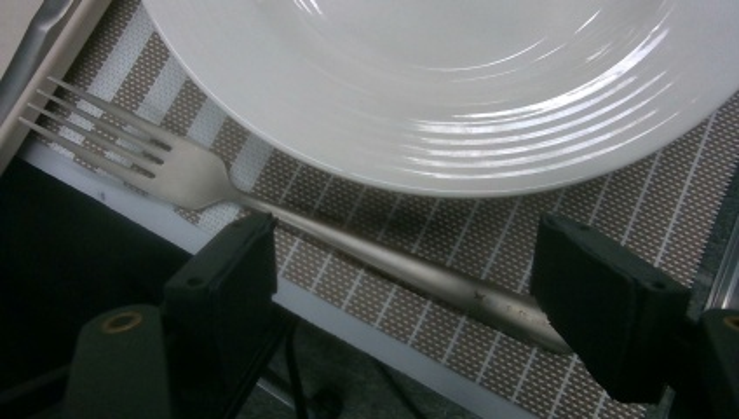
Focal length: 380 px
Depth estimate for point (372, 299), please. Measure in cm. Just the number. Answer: 13.3
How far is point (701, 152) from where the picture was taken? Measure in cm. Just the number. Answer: 13.9
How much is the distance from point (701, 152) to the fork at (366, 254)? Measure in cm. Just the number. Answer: 12.9
